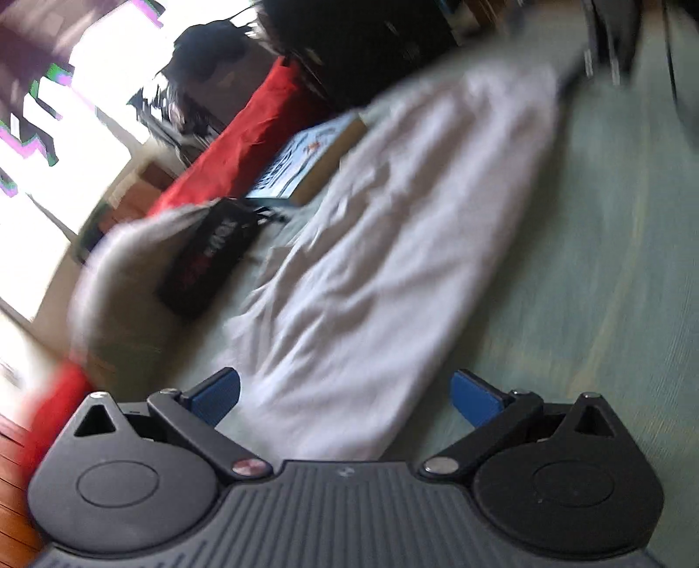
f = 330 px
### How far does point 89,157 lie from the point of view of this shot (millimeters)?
Looks like 1644 millimeters.

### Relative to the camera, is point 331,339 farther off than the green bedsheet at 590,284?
Yes

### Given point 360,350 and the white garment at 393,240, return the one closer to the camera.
Point 360,350 is nearer.

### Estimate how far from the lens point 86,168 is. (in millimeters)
It's roughly 1649 millimeters from the lens.

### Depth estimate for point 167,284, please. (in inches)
Roughly 18.7 inches from the viewpoint.

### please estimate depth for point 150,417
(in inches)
It's about 3.2 inches away.

